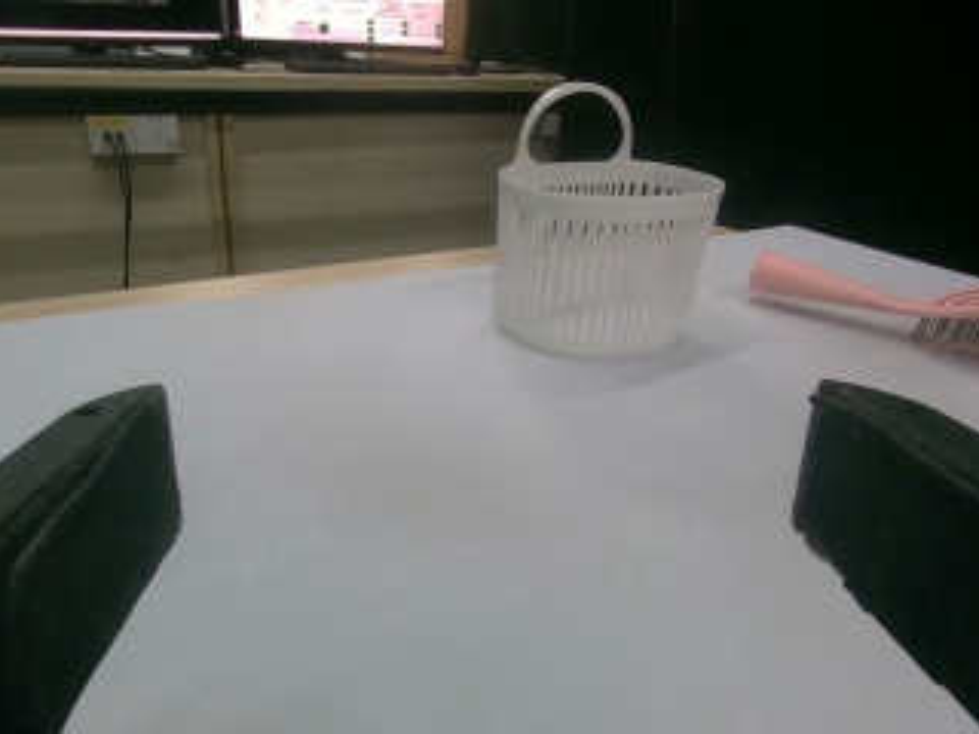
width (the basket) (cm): 11.9
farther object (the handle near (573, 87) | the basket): handle
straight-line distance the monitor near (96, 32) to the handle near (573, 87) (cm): 153.9
